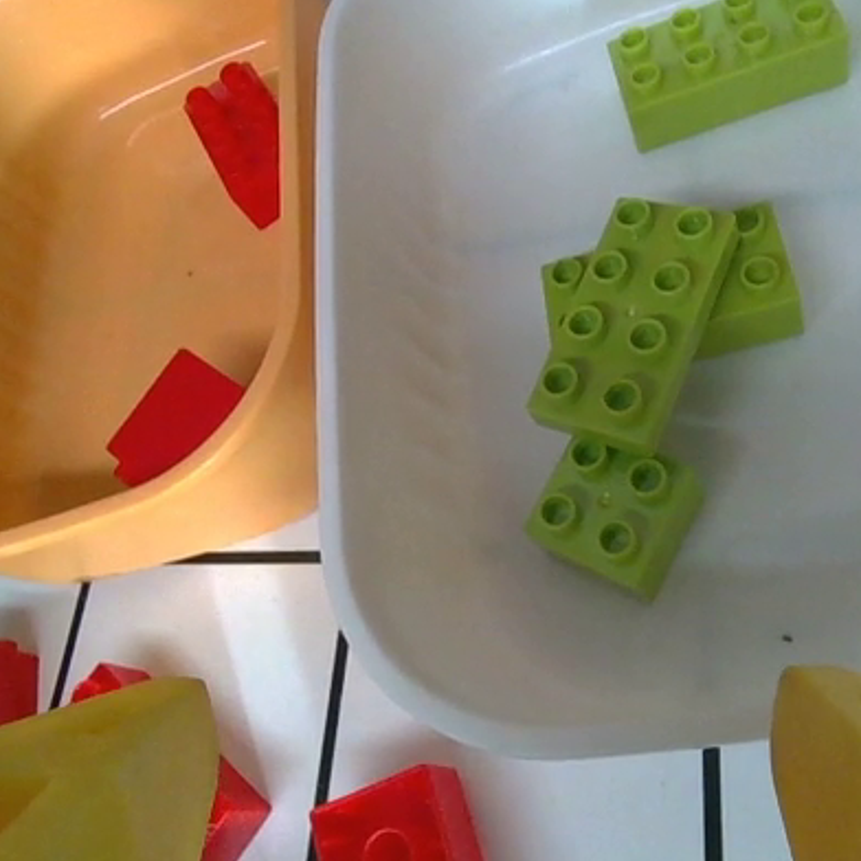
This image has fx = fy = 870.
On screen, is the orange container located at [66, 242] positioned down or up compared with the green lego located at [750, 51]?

Down

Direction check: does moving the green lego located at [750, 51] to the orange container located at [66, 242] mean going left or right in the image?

Left

